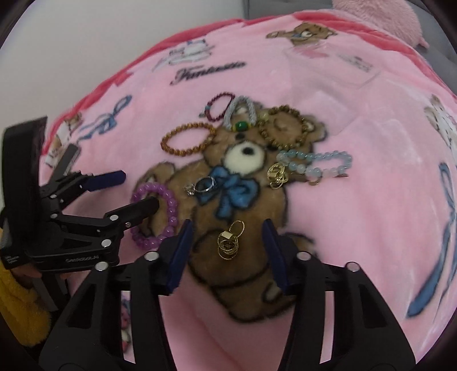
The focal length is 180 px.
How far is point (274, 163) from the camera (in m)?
0.161
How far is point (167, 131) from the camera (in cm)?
22.8
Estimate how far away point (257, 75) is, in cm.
26.1
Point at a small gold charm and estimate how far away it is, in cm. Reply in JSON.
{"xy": [227, 241], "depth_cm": 13.0}
